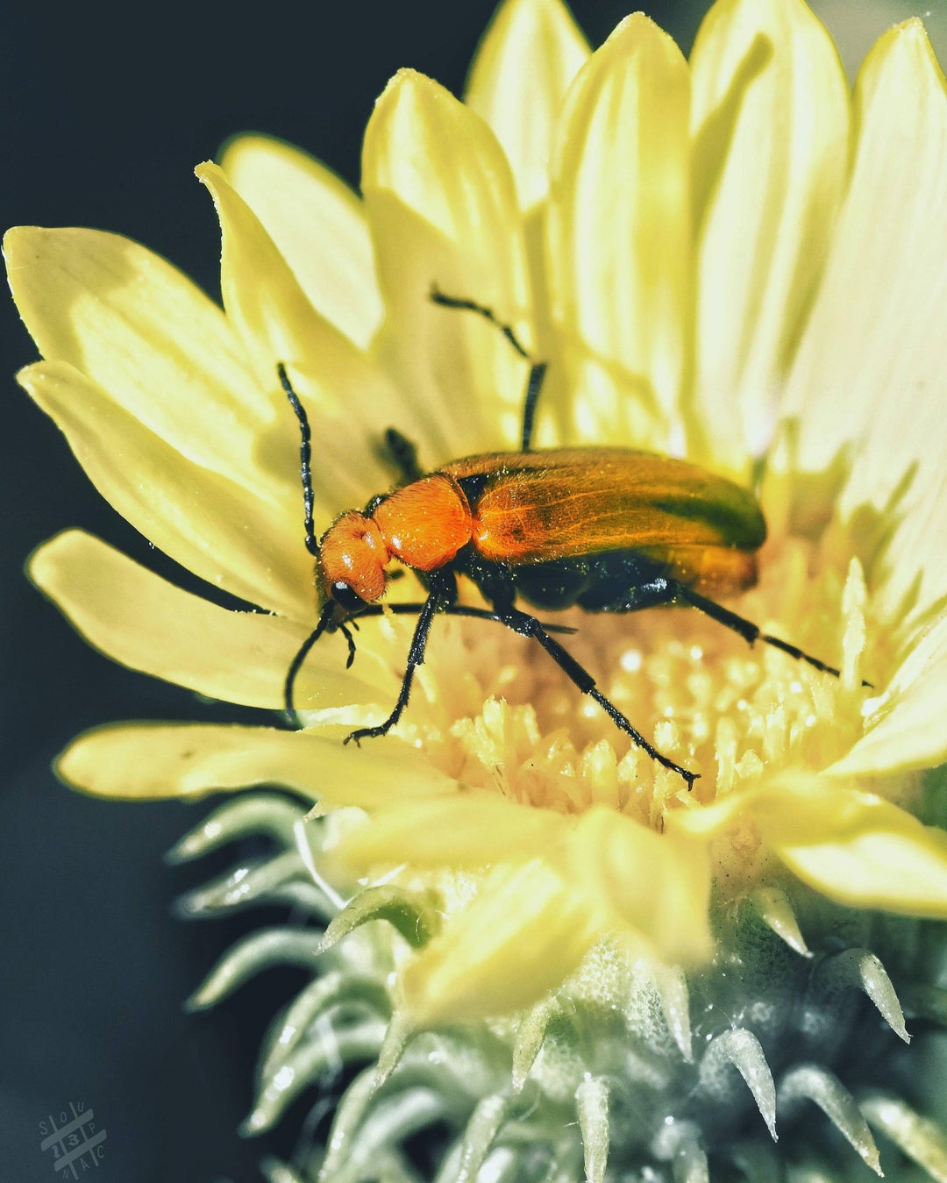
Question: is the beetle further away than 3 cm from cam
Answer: Yes.

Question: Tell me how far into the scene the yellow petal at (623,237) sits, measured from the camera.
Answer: About 5.2 cm.

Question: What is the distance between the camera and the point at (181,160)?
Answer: About 5.7 cm.

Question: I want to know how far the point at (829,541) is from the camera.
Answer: About 5.2 cm.

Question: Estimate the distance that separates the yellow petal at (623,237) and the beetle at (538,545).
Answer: About 0.9 cm.

